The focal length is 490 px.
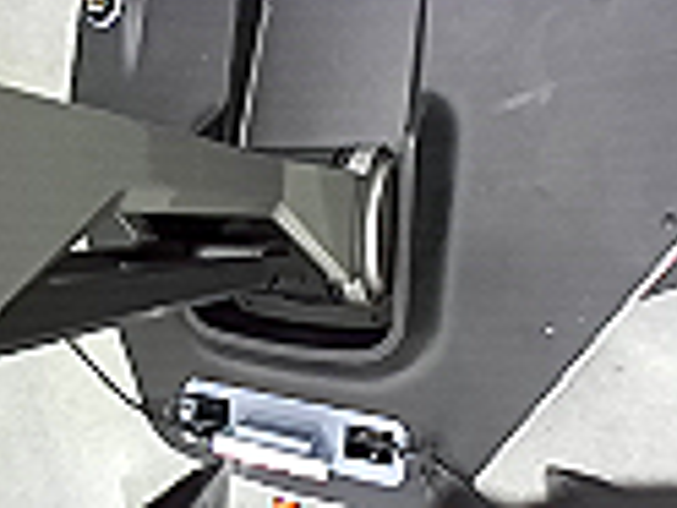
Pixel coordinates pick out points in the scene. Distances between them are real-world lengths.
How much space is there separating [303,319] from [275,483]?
14.5 centimetres

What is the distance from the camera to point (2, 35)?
98.9 centimetres

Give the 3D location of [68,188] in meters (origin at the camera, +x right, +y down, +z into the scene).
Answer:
(-0.083, -0.020, 0.149)

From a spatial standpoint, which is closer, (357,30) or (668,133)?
(668,133)

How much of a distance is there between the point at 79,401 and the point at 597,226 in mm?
981

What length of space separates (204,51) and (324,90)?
13.4cm

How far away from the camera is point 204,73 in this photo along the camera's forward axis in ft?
1.627

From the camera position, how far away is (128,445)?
93.0 cm

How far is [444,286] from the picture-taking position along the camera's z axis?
0.380 meters

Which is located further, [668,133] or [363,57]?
[363,57]

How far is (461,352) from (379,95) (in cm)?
23.6

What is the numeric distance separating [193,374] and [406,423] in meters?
0.217

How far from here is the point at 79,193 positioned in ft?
0.500

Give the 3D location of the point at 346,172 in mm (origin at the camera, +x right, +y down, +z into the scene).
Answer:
(5, -52, 314)

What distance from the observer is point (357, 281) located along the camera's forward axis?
1.093 ft

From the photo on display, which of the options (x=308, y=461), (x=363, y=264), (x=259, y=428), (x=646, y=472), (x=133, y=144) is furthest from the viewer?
(x=646, y=472)

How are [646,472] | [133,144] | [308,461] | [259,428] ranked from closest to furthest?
[133,144] < [308,461] < [259,428] < [646,472]

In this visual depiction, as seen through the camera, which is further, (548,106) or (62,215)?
(548,106)

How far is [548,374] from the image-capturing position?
356 mm

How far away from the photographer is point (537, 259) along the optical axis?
1.190 feet

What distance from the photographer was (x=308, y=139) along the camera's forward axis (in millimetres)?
472

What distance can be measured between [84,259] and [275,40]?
0.360 meters

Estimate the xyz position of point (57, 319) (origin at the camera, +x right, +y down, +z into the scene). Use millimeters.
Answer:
(-97, 23, 167)
